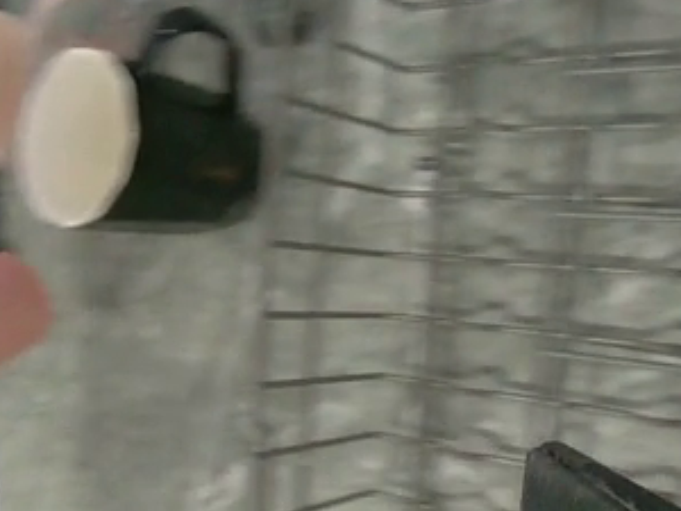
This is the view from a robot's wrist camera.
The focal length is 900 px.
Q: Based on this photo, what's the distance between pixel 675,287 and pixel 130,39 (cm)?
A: 36.5 cm
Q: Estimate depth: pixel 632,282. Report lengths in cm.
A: 37.3 cm
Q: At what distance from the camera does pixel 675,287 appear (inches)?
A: 14.3 in
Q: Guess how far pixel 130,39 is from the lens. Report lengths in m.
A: 0.566 m
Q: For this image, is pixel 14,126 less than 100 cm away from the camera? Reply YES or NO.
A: YES
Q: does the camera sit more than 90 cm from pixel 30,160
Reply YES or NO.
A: NO
